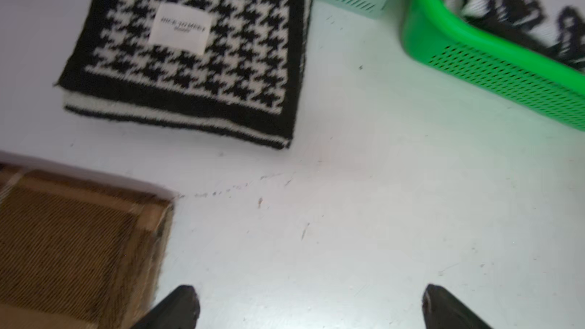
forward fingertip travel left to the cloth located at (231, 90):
17 cm
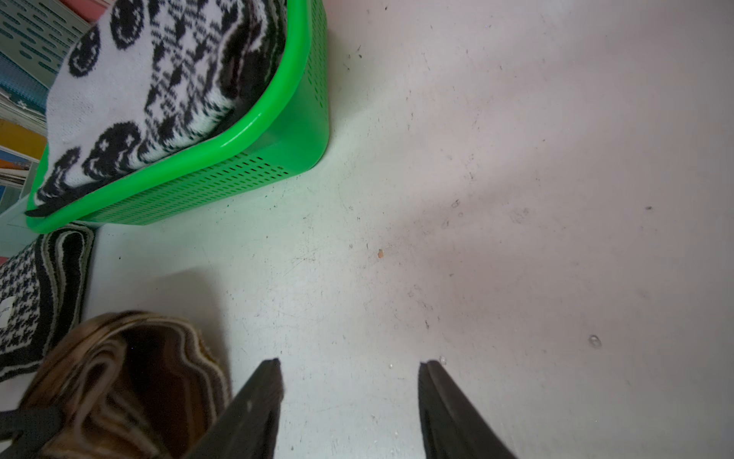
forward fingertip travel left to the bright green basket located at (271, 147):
13 cm
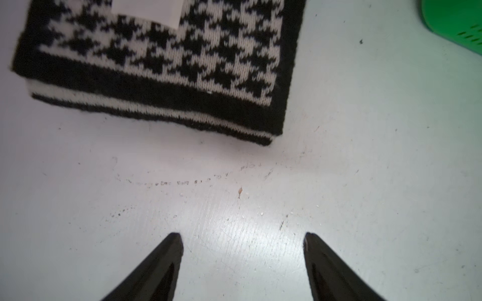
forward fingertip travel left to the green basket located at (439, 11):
13 cm
